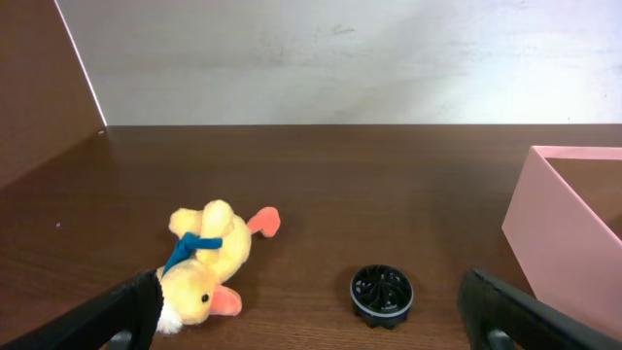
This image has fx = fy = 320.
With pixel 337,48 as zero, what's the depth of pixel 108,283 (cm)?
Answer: -23.7 centimeters
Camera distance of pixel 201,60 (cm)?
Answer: 59.5 centimeters
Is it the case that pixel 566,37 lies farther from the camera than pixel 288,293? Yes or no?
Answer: yes
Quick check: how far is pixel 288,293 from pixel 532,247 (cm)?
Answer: 22.4 centimeters
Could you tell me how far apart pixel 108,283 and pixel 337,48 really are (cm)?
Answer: 47.9 centimeters
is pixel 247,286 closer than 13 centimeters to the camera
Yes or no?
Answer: no
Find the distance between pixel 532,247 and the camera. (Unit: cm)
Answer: 27.8 centimeters
